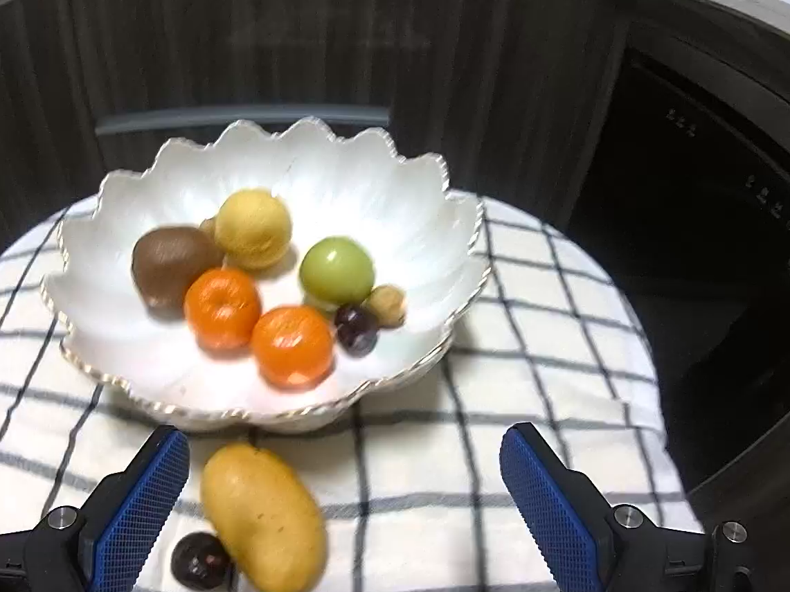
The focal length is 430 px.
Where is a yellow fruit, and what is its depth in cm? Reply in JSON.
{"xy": [255, 228], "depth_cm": 27.5}
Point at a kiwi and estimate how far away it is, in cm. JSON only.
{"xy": [172, 265], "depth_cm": 25.2}
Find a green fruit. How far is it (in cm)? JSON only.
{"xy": [336, 270], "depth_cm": 25.2}
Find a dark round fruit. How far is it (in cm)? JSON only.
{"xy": [199, 559], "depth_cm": 15.9}
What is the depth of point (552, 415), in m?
0.239
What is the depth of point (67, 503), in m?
0.186
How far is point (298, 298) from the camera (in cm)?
29.7
